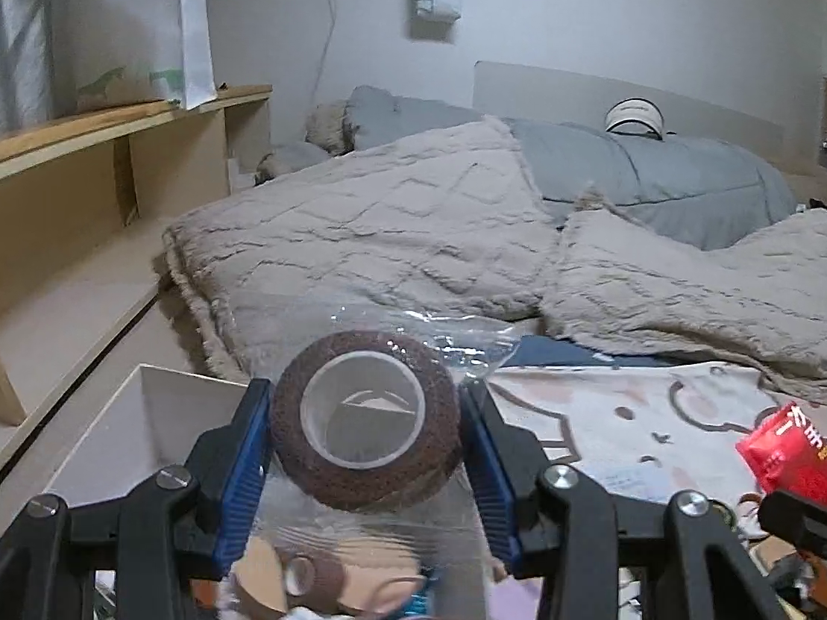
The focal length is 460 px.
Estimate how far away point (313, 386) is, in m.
0.105
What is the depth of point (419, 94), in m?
1.163
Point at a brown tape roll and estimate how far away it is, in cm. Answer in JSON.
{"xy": [365, 409], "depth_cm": 10.4}
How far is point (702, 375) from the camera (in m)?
0.487
